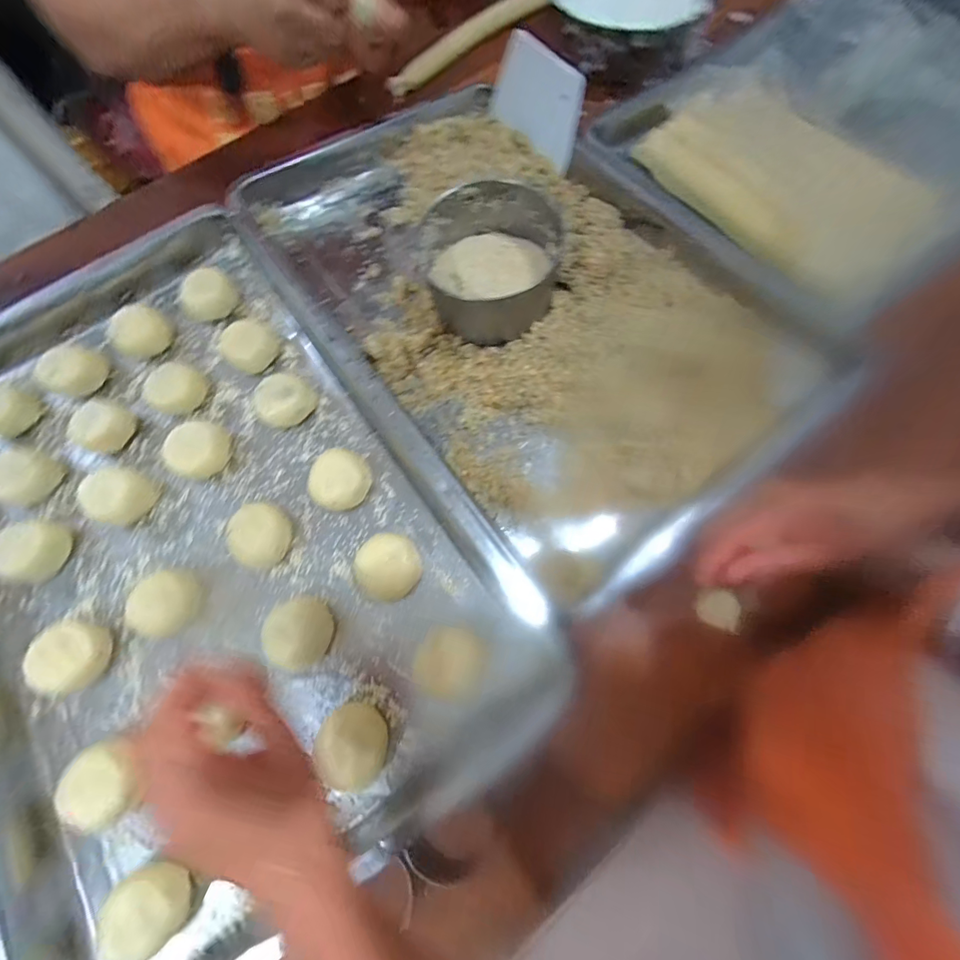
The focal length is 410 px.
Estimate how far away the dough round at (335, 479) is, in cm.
36.4
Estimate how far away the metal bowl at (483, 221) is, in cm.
41.5
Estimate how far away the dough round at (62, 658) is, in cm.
32.0
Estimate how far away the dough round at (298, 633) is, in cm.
31.7
